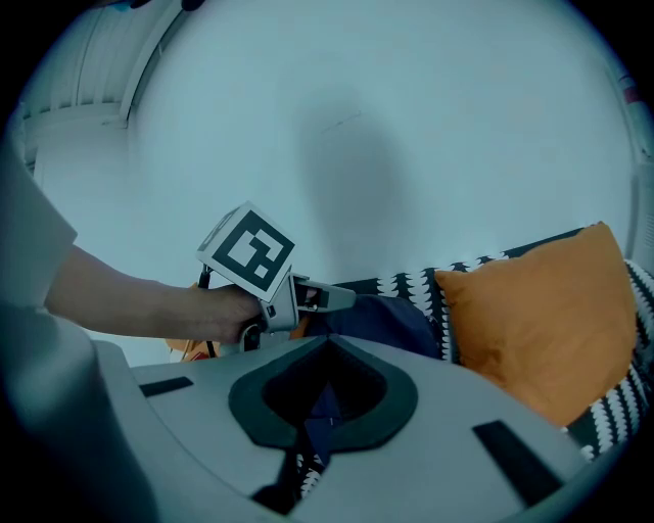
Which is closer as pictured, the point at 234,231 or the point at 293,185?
the point at 234,231

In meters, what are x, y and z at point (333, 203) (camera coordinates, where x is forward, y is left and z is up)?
(0.356, -0.012, 0.130)

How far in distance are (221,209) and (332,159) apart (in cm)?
43.9

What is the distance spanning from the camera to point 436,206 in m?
0.283

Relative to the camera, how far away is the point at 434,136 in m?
0.229

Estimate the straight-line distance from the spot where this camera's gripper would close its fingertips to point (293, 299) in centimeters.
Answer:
4.5

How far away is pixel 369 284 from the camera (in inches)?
14.97

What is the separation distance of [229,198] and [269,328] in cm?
50.8

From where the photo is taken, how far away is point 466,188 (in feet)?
0.804

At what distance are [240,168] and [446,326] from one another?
68.9cm

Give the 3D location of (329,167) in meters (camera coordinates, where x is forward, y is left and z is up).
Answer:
(0.326, -0.002, 0.210)

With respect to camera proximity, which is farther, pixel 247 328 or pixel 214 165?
pixel 214 165

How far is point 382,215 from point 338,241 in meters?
0.125

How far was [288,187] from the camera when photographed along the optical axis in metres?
0.376

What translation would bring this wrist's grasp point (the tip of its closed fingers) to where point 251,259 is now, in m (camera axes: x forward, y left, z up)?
(0.014, 0.056, 0.052)

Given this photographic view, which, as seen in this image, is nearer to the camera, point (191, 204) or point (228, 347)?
point (228, 347)

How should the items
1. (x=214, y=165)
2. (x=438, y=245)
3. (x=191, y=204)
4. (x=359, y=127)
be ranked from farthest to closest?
1. (x=191, y=204)
2. (x=214, y=165)
3. (x=438, y=245)
4. (x=359, y=127)

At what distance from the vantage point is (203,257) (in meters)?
0.098

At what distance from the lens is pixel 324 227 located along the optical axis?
1.272ft

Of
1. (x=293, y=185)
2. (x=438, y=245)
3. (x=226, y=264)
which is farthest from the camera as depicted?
(x=293, y=185)

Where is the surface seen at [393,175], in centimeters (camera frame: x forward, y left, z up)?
(29.0, -13.8, 17.6)

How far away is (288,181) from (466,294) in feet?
1.460

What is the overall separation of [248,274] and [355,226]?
0.950ft

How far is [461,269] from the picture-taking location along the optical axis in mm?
278

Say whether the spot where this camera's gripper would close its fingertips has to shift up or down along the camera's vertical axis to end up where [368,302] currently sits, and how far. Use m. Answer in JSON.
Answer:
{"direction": "down", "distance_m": 0.028}

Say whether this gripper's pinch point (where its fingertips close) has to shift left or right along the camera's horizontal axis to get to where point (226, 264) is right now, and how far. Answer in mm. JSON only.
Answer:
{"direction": "left", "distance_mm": 73}

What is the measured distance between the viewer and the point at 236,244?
11.4 cm
